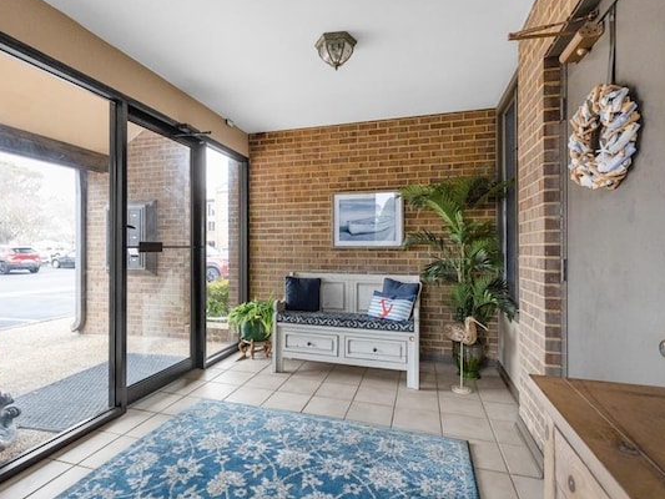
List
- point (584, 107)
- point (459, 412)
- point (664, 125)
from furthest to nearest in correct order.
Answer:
point (459, 412) → point (584, 107) → point (664, 125)

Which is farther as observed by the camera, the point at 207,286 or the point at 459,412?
the point at 207,286

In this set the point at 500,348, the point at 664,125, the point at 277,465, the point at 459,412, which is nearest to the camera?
the point at 664,125

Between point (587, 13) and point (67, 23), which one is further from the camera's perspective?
point (67, 23)

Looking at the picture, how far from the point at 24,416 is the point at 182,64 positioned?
2.62m

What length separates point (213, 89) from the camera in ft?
10.2

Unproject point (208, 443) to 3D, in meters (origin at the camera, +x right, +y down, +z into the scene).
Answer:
(-0.75, 1.18, 2.09)

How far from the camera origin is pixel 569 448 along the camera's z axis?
75 cm

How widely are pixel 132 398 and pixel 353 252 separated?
2.53m

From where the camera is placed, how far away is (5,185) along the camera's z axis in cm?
184

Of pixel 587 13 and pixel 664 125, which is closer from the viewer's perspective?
pixel 664 125

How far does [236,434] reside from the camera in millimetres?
2210

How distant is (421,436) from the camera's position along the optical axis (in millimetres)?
2279

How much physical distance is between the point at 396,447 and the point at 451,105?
122 inches

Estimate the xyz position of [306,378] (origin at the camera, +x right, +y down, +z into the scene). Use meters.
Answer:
(-0.25, 1.19, 3.25)

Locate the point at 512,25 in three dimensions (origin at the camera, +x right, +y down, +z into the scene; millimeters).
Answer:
(1137, -1431, 2315)

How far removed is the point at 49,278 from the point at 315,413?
79.4 inches

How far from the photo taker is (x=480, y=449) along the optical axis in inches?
85.4

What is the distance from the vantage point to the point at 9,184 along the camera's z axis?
1.86 m

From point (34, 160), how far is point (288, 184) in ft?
8.45

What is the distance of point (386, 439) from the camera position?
7.28 ft

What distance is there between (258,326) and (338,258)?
1.17 m

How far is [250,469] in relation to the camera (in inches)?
73.6
